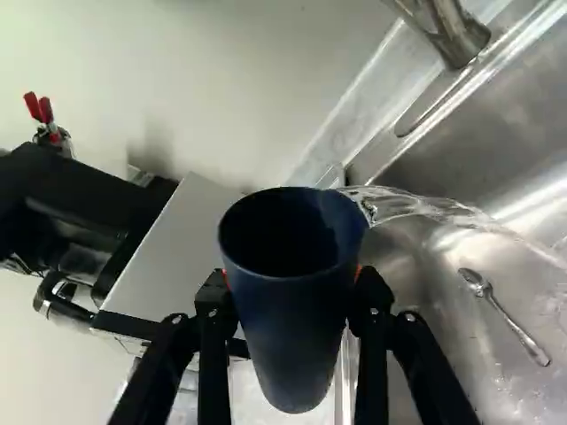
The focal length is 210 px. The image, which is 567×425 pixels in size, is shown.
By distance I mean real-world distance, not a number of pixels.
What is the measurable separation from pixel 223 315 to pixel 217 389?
1.56 inches

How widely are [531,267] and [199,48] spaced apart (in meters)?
0.668

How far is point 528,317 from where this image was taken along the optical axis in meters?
0.287

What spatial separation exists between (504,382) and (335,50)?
580 millimetres

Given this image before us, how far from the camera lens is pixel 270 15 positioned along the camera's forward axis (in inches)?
13.74

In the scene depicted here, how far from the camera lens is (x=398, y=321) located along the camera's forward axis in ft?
0.395

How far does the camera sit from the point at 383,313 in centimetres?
12.3

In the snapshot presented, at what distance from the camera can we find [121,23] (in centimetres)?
37.2

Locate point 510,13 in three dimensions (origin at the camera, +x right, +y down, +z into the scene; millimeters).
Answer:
(272, -258, 242)

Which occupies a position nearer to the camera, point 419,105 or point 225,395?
point 225,395

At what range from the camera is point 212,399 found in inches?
3.26

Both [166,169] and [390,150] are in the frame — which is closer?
[390,150]

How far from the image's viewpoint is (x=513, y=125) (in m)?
0.284

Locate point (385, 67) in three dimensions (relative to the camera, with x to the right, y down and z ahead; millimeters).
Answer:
(164, -268, 366)

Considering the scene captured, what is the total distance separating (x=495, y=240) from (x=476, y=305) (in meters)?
0.114

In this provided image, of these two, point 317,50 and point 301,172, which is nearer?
point 317,50

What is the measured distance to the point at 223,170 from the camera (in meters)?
0.612
